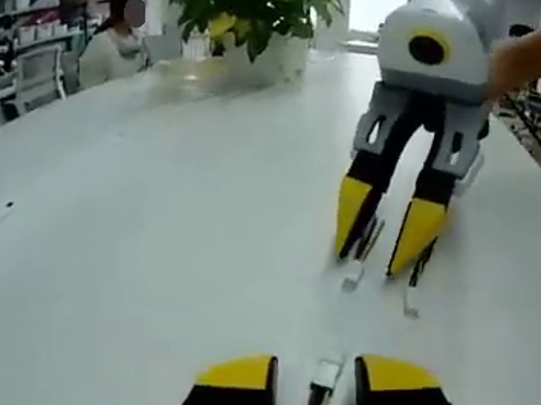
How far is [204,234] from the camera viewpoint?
0.23 m

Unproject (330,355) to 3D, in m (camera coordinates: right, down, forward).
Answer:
(0.027, 0.074, 0.142)

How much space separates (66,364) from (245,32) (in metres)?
0.59

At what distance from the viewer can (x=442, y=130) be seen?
0.640ft

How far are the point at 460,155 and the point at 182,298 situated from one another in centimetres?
19.1

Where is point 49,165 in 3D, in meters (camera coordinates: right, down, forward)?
(-0.308, -0.050, 0.366)

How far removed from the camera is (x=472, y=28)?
142 mm

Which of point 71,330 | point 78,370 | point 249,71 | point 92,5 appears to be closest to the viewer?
point 78,370

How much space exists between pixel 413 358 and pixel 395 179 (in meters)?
0.20

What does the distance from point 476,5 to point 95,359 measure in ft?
0.99

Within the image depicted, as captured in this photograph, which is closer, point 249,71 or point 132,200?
point 132,200

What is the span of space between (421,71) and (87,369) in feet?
0.86

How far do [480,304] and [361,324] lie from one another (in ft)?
0.26

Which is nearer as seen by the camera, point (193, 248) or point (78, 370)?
point (78, 370)

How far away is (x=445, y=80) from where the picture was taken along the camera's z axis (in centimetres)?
17.6

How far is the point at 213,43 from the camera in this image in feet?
2.10

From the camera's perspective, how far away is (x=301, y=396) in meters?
0.12

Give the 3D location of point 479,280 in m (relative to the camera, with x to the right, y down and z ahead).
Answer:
(0.134, 0.052, 0.174)

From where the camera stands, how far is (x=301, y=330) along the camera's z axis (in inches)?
6.15

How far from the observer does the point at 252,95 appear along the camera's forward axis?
2.024ft

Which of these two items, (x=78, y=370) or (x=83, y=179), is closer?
(x=78, y=370)

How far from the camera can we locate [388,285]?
18.0 cm

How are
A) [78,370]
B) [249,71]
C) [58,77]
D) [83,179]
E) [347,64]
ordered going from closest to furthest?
[78,370]
[83,179]
[249,71]
[347,64]
[58,77]
